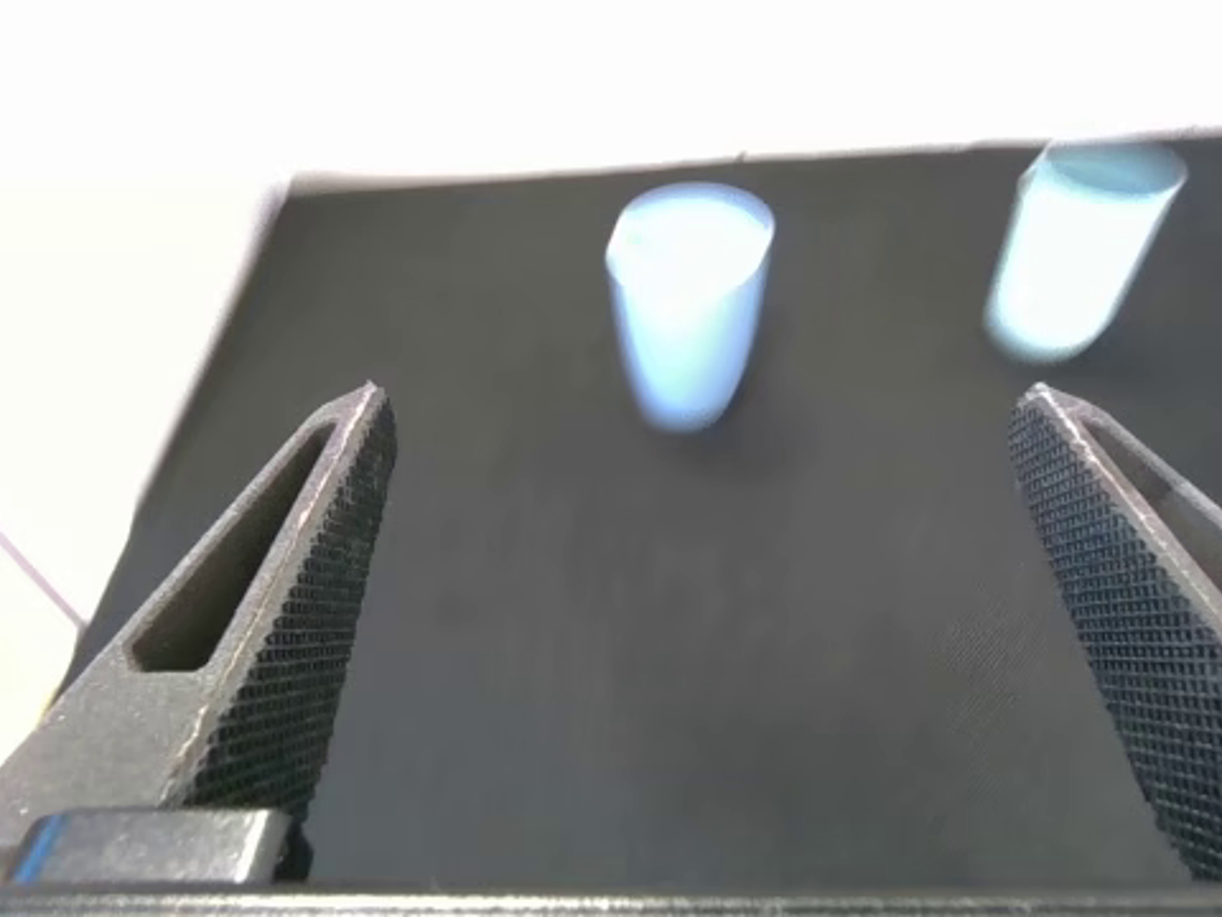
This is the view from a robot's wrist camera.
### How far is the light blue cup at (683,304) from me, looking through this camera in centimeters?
Its depth is about 39.1 cm.

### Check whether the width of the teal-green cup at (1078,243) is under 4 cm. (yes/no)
no

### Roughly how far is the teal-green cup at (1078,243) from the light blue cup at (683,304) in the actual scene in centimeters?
About 21.8 cm apart.

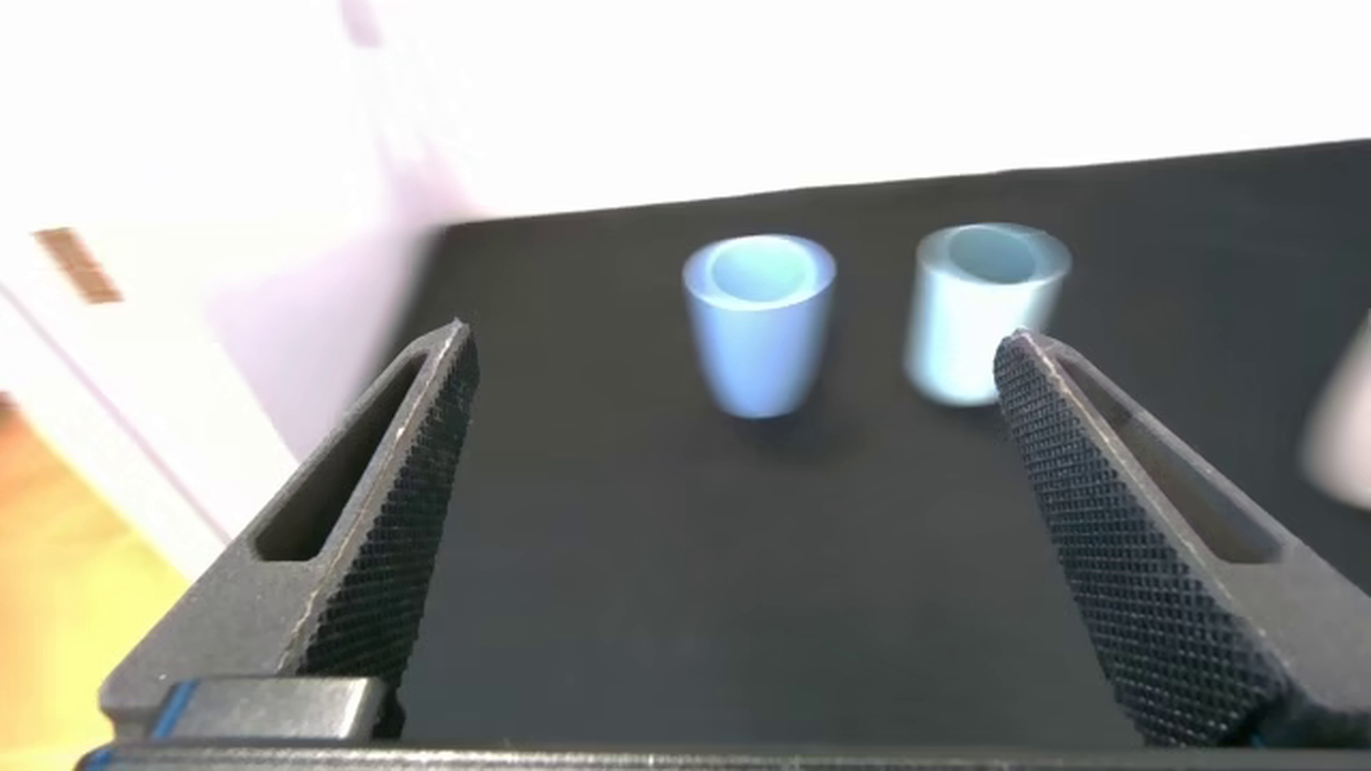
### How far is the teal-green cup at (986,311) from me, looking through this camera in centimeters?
Its depth is about 39.6 cm.

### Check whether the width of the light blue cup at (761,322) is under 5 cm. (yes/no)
no

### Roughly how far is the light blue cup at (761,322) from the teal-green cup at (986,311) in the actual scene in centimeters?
About 12.9 cm apart.

